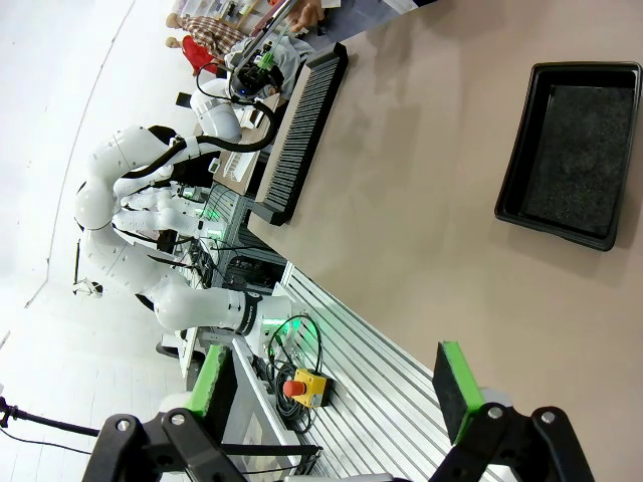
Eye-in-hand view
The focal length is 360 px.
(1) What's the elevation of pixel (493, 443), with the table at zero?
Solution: 23.9 centimetres
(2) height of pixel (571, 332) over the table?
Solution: 0.0 centimetres
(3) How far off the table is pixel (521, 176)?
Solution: 1.6 centimetres
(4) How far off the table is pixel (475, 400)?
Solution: 23.3 centimetres
